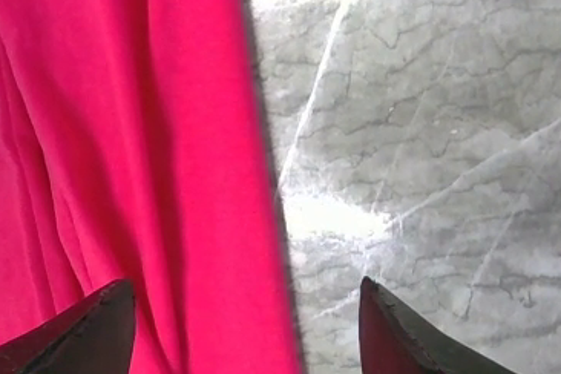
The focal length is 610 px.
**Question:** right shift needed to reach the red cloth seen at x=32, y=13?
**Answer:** No.

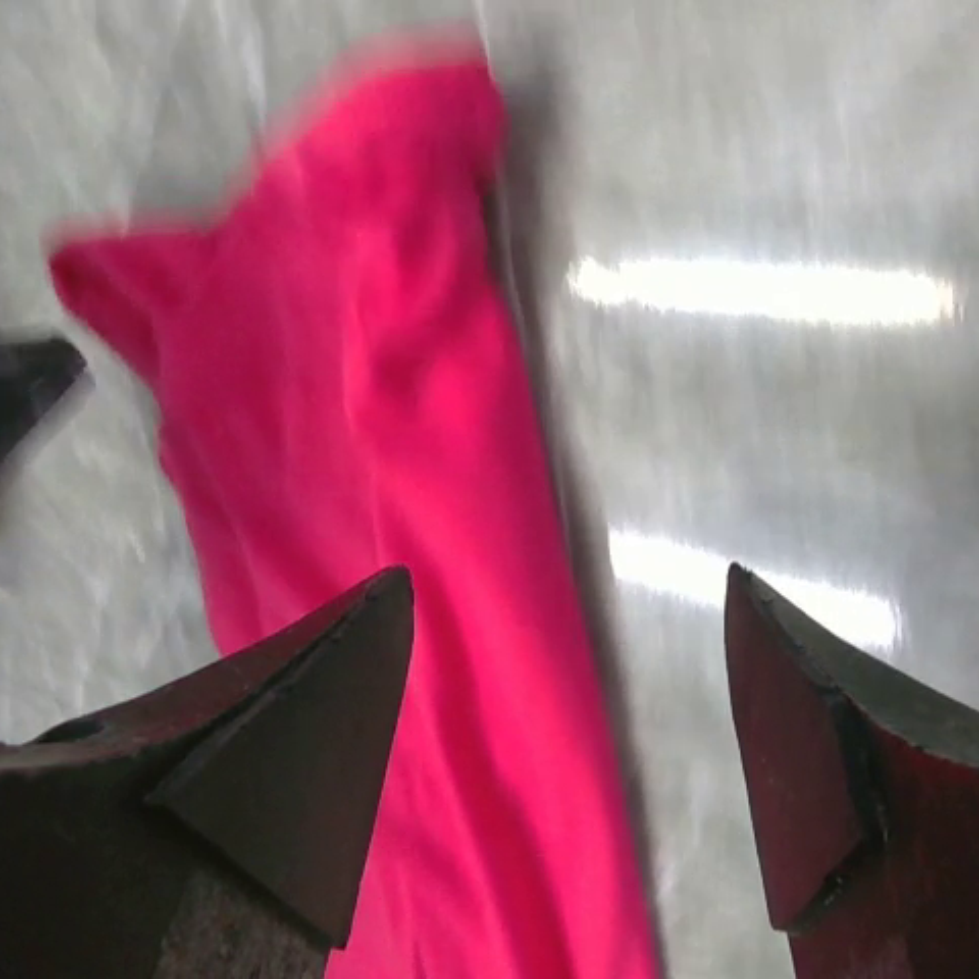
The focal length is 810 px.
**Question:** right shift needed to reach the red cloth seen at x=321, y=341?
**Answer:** No.

